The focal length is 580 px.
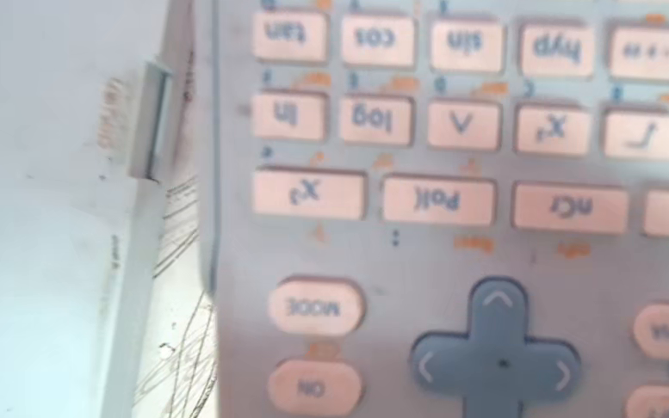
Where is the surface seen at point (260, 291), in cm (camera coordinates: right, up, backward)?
(-0.8, -1.0, -7.6)

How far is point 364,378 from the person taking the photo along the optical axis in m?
0.073

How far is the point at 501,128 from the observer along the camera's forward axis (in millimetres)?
67

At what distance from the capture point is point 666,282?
0.062 meters

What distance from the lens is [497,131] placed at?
0.067 m

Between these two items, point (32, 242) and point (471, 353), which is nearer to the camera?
point (471, 353)

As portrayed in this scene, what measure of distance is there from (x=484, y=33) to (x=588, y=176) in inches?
0.78

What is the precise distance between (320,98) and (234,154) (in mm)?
12

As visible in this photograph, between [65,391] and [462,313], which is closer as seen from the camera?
[462,313]

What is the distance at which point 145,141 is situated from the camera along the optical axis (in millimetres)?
192

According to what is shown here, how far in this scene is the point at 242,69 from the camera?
0.075m

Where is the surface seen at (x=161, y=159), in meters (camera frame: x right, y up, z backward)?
(-0.050, 0.014, -0.202)

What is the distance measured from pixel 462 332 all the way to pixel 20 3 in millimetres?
169

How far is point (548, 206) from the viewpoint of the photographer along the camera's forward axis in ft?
0.214

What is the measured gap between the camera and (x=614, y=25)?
2.45 inches

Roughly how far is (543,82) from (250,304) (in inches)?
1.74

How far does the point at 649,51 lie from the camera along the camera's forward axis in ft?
0.200

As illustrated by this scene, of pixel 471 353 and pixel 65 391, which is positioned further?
pixel 65 391

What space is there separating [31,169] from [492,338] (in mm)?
159

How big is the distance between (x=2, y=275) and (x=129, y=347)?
38mm

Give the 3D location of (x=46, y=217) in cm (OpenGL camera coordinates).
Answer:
(-7.6, -0.3, -18.9)
